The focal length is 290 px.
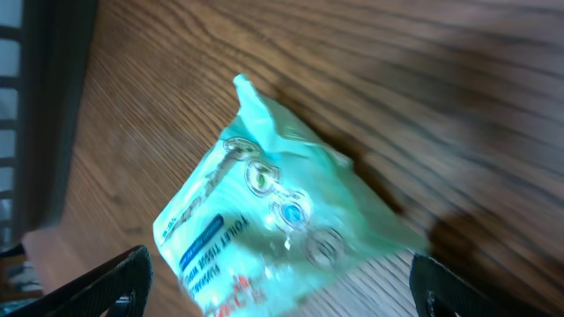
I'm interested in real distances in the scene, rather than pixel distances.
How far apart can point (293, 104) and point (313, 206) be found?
5.5 centimetres

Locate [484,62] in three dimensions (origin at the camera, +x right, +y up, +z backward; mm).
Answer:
(63, 29, -87)

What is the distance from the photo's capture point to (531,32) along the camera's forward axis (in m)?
0.081

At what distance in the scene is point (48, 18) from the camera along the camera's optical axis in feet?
0.672

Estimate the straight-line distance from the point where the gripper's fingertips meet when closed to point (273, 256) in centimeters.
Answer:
0.5

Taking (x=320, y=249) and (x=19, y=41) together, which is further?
(x=19, y=41)

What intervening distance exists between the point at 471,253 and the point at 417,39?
7.4 cm

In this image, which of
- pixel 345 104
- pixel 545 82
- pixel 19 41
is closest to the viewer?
pixel 545 82

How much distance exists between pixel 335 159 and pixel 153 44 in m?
0.153

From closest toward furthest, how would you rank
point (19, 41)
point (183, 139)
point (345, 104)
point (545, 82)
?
point (545, 82) < point (345, 104) < point (183, 139) < point (19, 41)

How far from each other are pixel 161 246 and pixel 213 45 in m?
0.107

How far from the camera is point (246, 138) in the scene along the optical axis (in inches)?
4.11

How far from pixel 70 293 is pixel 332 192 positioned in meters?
0.072

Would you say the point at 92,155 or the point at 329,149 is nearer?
the point at 329,149

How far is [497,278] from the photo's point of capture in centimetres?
9.0

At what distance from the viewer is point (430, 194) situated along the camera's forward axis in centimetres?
9.9

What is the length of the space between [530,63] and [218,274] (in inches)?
4.91

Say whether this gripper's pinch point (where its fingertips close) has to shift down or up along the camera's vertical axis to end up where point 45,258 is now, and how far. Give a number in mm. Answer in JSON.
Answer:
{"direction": "down", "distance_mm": 95}

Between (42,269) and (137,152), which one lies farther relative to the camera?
(42,269)

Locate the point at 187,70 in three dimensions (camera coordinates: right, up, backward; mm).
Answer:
(-55, 51, -169)

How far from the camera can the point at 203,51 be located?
0.525 feet

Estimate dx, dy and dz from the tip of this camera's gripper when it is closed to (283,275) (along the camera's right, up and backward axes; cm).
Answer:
(0.2, -0.6, -0.4)

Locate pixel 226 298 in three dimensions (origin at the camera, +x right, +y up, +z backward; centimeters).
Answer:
(-2.1, -5.6, -11.3)

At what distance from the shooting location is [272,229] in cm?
9.9

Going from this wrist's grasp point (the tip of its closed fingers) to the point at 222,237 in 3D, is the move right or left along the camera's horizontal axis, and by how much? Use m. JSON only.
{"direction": "left", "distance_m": 0.022}

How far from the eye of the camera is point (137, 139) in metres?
0.207

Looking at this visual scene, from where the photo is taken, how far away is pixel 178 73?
0.570ft
